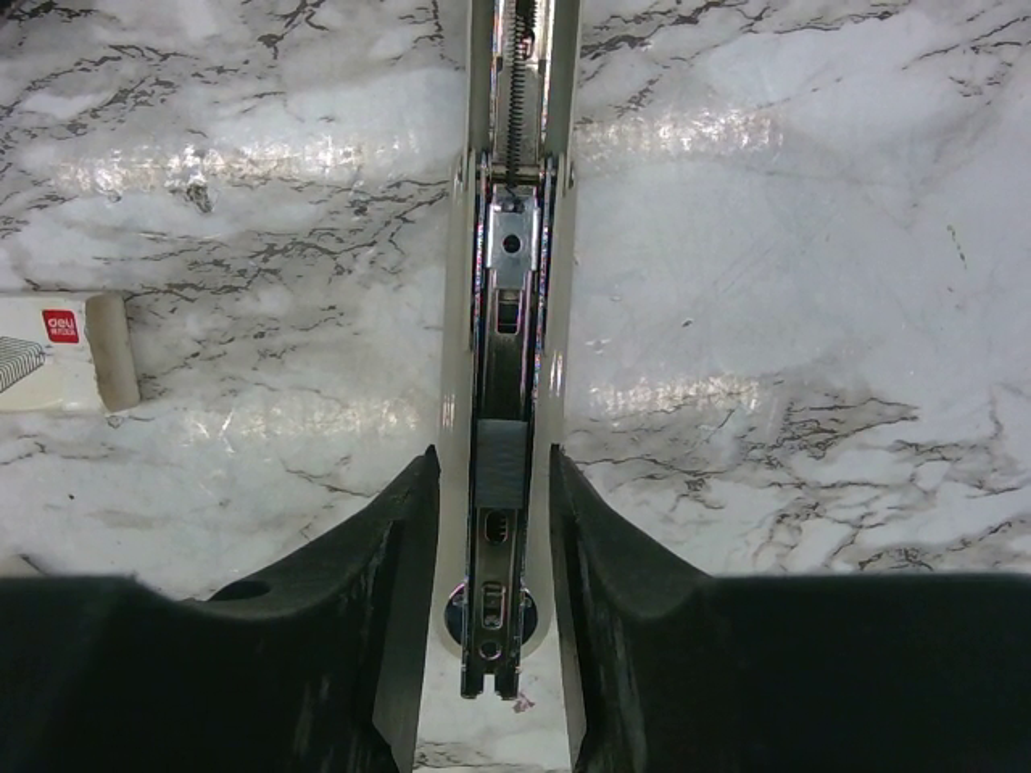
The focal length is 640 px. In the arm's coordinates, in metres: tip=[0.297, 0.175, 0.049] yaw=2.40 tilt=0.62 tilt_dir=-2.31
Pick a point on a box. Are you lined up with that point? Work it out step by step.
Box: at (65, 351)
Going straight down, the gripper lands at: (495, 463)
Error right in the picture ≈ -0.109 m
Error up in the picture ≈ 0.027 m
Picture right, in the arm's axes = (cos(yaw), sin(yaw)) = (cos(2.40), sin(2.40)) = (-0.737, 0.675)
Picture up, in the arm's axes = (-sin(yaw), cos(yaw)) = (-0.675, -0.737)
Move = error right × picture right + error up × picture up = -0.109 × (-0.737, 0.675) + 0.027 × (-0.675, -0.737) = (0.062, -0.093) m
Target = tip + move = (0.297, 0.175) + (0.062, -0.093) = (0.359, 0.082) m
Length of the move = √(0.062² + (-0.093)²) = 0.112 m
Lined up (within 0.02 m)? 0.112 ≥ 0.02, so no
